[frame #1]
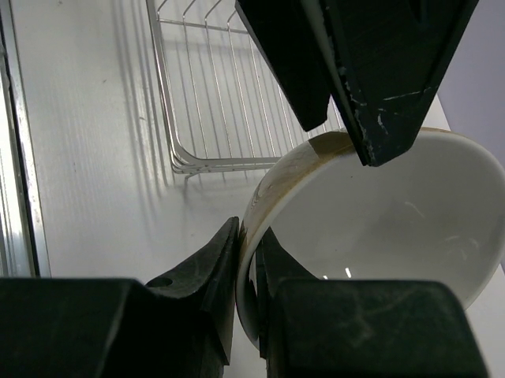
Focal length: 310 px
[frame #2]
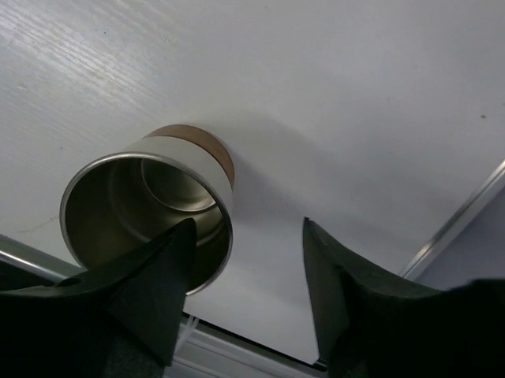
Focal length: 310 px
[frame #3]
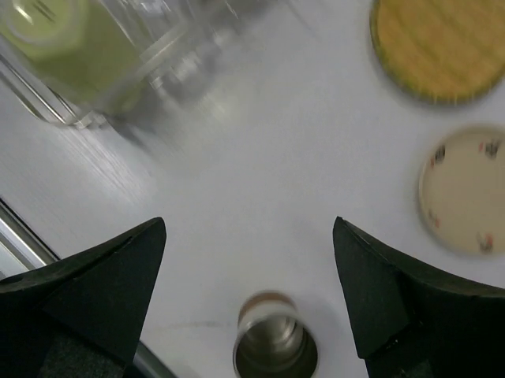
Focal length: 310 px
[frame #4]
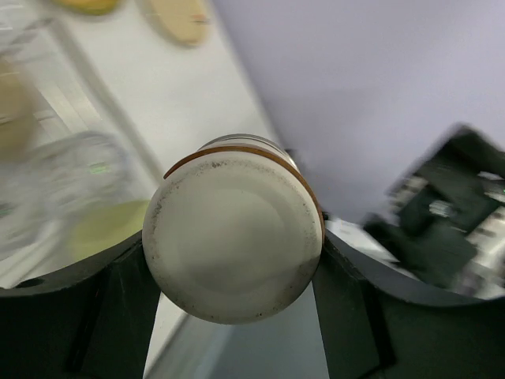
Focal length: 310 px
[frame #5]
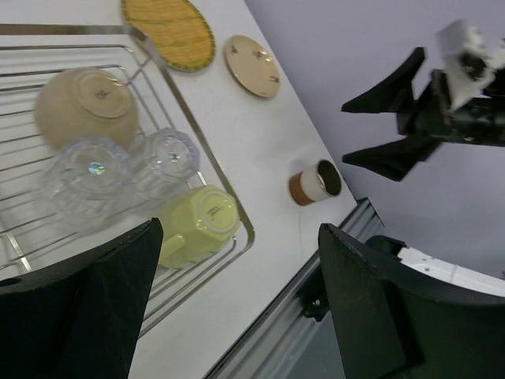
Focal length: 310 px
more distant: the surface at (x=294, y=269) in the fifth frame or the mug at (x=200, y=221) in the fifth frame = surface at (x=294, y=269) in the fifth frame
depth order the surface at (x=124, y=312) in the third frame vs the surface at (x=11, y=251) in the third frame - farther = surface at (x=11, y=251) in the third frame
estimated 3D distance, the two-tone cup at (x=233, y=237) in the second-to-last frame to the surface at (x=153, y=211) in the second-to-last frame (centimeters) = 2.9
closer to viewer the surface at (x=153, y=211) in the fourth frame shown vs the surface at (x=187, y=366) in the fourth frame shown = surface at (x=153, y=211) in the fourth frame shown
